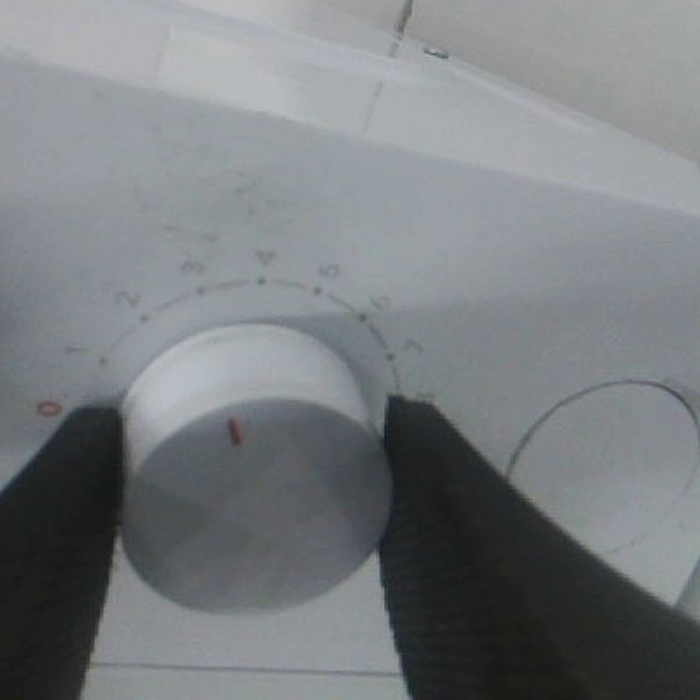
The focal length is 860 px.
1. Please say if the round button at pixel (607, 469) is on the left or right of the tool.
Right
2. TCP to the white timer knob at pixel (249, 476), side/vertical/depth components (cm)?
Right: 0.0 centimetres, then up: 0.8 centimetres, then back: 1.1 centimetres
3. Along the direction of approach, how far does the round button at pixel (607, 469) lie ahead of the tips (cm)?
1.9 centimetres
